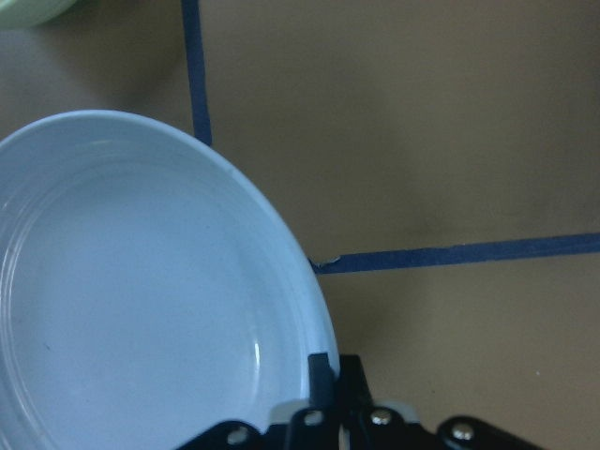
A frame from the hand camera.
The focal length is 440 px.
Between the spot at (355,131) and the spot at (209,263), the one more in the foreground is the spot at (209,263).
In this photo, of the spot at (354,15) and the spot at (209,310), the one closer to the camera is the spot at (209,310).
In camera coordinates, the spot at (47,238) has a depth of 205 millimeters.
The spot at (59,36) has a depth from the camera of 255 millimeters.
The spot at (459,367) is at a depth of 227 millimeters.
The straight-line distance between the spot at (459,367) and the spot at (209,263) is 140 millimeters.
